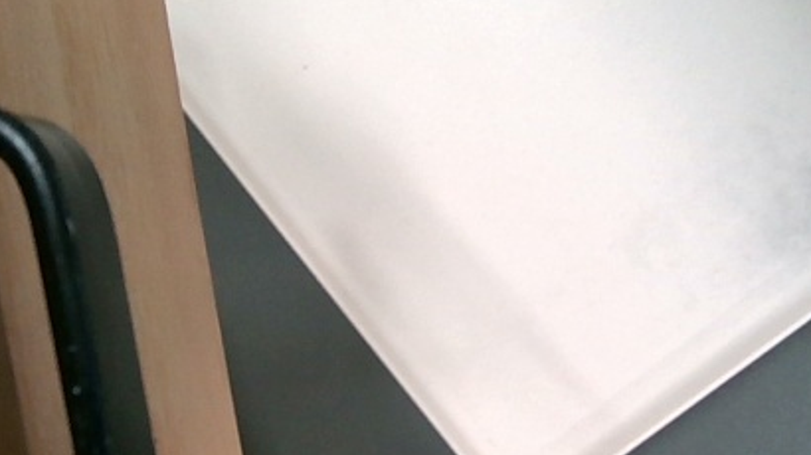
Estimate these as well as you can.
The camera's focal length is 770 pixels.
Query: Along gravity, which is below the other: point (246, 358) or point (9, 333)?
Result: point (246, 358)
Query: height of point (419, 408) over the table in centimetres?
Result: 0.0
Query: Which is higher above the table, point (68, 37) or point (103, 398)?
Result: point (103, 398)
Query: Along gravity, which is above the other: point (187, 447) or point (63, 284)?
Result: point (63, 284)
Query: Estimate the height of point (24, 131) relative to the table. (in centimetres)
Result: 26.6
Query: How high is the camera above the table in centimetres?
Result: 37.3
